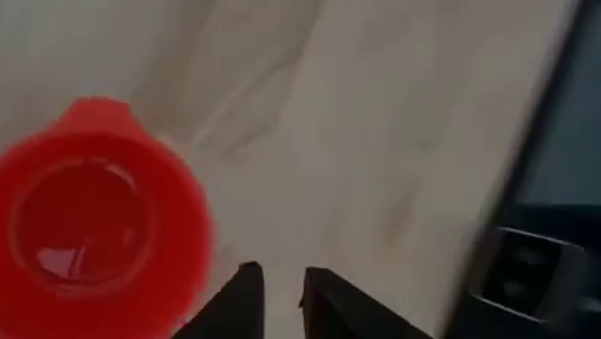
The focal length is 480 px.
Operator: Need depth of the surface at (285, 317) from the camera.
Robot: 9 inches
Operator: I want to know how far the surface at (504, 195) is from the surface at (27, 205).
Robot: 10 inches
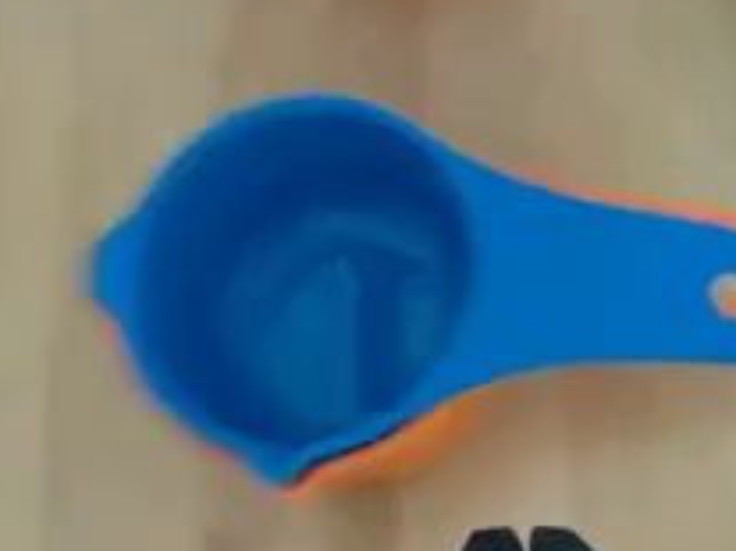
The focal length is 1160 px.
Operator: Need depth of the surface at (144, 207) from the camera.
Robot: 10 inches
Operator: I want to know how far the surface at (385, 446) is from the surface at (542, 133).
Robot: 4 inches
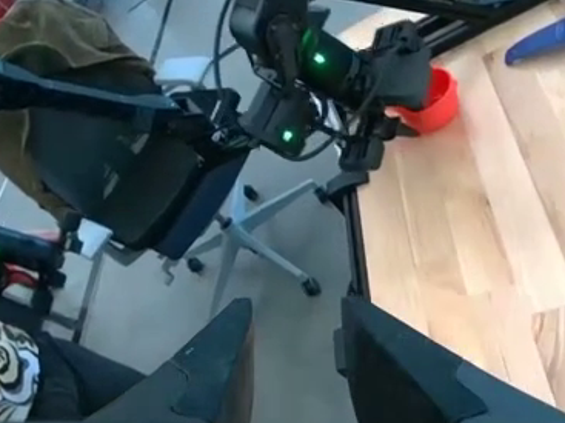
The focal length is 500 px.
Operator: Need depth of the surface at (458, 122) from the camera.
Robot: 25 inches
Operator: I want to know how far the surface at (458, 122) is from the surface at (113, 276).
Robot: 82 inches
